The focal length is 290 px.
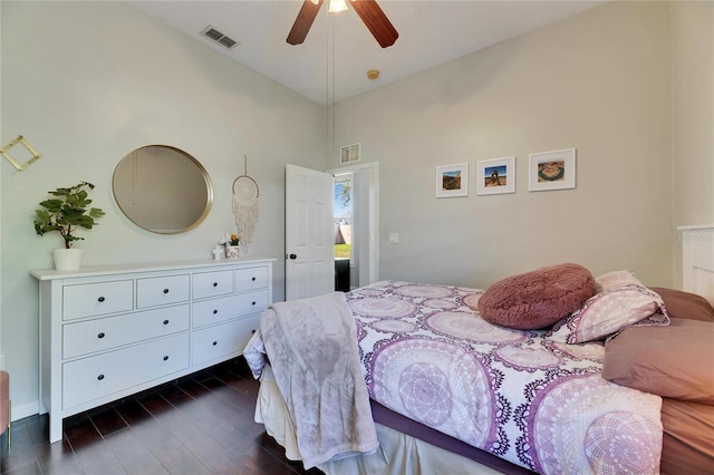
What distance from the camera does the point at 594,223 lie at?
8.07 feet

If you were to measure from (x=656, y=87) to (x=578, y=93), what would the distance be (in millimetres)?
487

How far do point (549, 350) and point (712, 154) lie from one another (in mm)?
1445

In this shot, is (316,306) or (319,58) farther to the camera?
(319,58)

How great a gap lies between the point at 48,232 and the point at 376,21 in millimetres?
2578

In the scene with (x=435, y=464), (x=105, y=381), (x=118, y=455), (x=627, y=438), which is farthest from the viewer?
(x=105, y=381)

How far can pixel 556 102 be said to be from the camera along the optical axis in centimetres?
260

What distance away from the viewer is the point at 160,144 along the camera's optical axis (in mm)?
2506

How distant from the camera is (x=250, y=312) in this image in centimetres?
271

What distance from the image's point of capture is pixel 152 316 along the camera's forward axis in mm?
2082

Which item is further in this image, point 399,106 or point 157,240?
point 399,106

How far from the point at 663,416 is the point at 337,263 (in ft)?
15.2

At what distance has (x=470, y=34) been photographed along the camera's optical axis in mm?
2715

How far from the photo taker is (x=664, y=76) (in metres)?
2.17

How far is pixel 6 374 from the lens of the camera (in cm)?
148

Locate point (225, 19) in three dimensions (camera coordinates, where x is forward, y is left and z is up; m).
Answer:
(2.51, 1.15, 1.91)

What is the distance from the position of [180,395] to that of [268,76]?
335cm

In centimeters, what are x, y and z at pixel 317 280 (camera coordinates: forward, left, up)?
(386, 53, -58)

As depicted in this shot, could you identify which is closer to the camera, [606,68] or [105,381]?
[105,381]

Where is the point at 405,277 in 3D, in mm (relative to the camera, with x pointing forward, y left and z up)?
(3521, -596, -486)

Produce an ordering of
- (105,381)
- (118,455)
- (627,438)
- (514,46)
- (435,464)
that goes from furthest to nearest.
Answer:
(514,46)
(105,381)
(118,455)
(435,464)
(627,438)

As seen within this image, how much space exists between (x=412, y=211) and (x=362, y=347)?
237 cm

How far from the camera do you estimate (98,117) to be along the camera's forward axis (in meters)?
2.18
